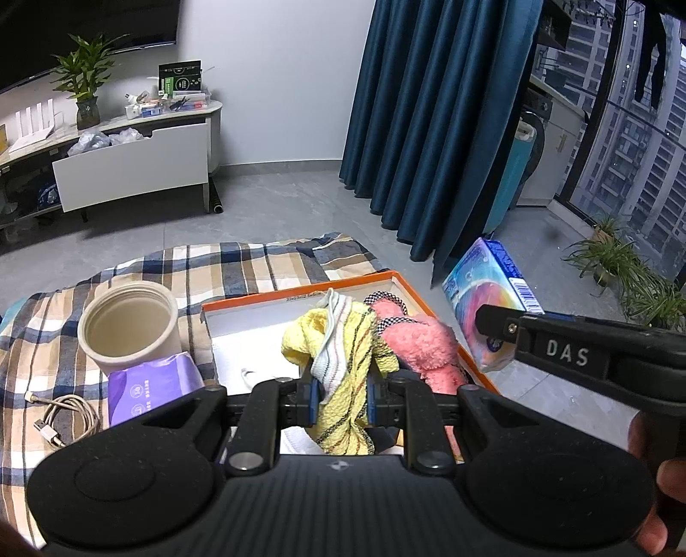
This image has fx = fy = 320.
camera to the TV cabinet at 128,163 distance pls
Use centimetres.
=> About 87.6 centimetres.
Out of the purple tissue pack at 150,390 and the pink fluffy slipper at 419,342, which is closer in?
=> The purple tissue pack.
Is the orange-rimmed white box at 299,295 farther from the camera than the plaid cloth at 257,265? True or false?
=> False.
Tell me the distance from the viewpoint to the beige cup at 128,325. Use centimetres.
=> About 24.2 centimetres.
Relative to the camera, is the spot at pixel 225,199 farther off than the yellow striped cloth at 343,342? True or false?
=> True.
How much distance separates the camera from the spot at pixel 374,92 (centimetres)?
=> About 130.2 centimetres.
